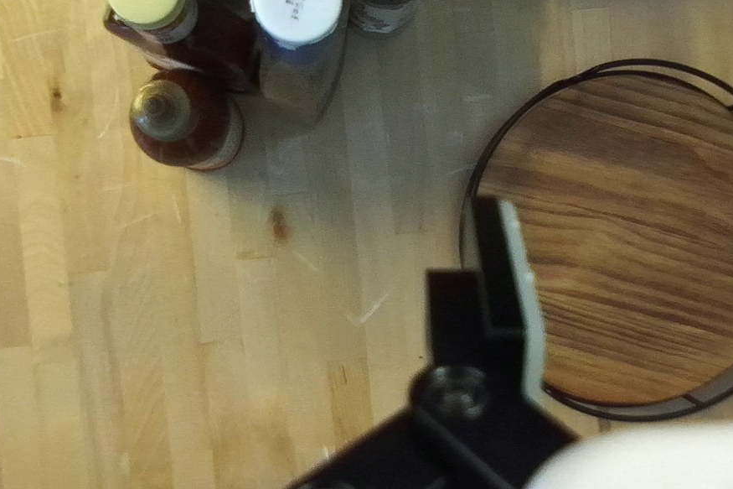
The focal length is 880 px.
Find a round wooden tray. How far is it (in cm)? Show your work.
Position in the image: (634, 175)
Opposite edges: (590, 78), (700, 387)
Span in the image = √((700 - 590)² + (387 - 78)²) = 328 px
Real span ≈ 22.7 cm
Distance = focal length × real span / span in the image = 880 × 22.7 / 328 = 60.9 cm
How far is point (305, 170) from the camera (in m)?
0.616
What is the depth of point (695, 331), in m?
0.611
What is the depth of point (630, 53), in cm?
63.4
